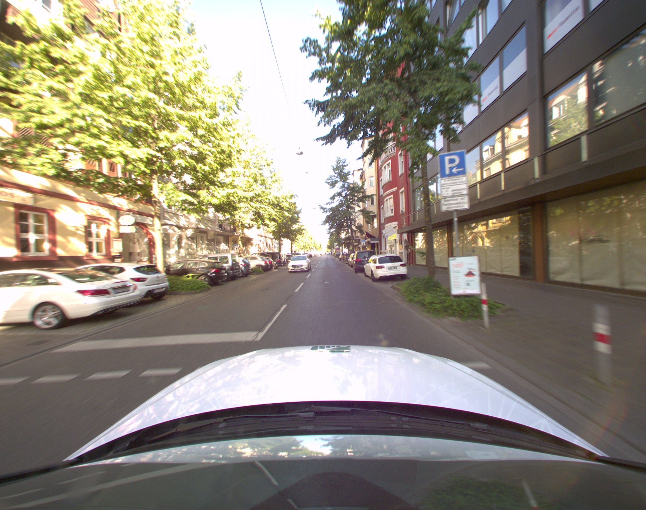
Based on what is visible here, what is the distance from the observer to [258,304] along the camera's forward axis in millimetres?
7570

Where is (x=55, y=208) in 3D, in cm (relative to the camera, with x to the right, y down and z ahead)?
(-1262, -208, 1122)

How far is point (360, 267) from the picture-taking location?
1862cm

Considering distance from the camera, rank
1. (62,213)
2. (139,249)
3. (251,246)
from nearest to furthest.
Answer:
1. (62,213)
2. (139,249)
3. (251,246)

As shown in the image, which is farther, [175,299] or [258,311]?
[175,299]

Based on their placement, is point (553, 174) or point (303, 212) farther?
point (303, 212)

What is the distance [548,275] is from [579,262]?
3.47ft

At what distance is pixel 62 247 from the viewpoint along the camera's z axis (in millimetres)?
11428

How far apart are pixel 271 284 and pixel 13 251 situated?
10.2 meters

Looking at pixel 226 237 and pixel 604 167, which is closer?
pixel 604 167

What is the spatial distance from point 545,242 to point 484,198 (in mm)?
3667

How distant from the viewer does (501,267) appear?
1031 centimetres

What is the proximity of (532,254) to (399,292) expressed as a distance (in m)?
5.14

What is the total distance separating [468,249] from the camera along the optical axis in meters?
12.7

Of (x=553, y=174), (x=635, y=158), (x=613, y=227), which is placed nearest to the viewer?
(x=635, y=158)

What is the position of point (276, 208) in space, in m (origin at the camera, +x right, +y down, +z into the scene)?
(-4.91, -4.22, 23.07)

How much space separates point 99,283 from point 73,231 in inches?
359

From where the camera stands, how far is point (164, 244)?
64.0 feet

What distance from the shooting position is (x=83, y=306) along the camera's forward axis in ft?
18.9

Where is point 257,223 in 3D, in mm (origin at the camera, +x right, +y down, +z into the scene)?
(-6275, -2680, 21714)

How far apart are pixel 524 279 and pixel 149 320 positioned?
40.4 ft

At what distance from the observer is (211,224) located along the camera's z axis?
24.8 m

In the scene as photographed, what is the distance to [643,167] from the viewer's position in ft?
16.0
